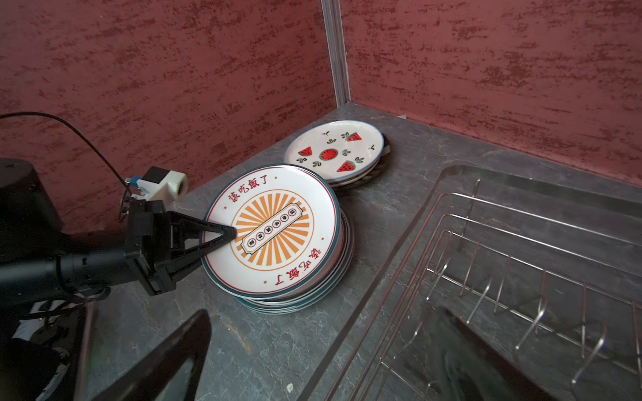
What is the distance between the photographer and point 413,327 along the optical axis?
0.819 ft

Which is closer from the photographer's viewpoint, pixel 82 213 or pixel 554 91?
pixel 554 91

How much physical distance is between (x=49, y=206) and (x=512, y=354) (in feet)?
1.466

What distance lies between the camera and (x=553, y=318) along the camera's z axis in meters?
0.227

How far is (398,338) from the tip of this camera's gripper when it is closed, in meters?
0.201

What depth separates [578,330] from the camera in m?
0.218

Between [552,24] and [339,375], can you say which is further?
[552,24]

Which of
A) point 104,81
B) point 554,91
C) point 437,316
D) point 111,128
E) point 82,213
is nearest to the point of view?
point 437,316

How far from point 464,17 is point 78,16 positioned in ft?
2.148

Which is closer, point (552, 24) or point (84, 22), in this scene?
point (552, 24)

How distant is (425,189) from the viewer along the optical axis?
1.267 ft

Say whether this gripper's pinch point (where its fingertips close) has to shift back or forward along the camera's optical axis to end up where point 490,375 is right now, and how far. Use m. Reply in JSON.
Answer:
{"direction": "back", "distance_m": 0.033}

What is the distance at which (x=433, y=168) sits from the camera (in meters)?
0.418

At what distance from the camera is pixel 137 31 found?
16.72 inches

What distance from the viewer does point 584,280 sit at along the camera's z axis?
0.800 feet

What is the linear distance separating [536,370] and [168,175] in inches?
17.69

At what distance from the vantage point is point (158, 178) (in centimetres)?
29.9

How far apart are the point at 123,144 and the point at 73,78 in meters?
0.125

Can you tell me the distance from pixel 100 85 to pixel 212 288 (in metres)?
0.420

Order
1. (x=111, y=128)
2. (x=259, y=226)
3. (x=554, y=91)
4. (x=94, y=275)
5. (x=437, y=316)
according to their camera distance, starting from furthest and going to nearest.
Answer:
(x=111, y=128) → (x=554, y=91) → (x=259, y=226) → (x=94, y=275) → (x=437, y=316)

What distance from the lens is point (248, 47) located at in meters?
0.543

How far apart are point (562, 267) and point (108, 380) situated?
0.561m

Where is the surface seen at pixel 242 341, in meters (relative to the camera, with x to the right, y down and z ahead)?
(-0.092, 0.171, 0.280)

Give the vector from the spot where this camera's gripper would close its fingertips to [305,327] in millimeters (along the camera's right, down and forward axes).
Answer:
(-14, 101, 181)

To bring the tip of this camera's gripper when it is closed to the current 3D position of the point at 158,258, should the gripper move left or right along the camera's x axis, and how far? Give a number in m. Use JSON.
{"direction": "left", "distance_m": 0.163}

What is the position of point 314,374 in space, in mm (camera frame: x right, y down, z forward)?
(-3, 177, 237)

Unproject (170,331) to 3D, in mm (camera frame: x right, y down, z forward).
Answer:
(-201, 176, 310)
